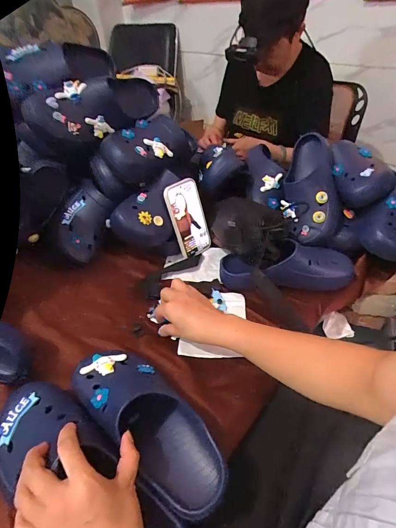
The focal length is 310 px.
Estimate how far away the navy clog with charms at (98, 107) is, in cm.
64.5
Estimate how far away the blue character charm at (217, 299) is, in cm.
60.1
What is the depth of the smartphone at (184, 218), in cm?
68.1
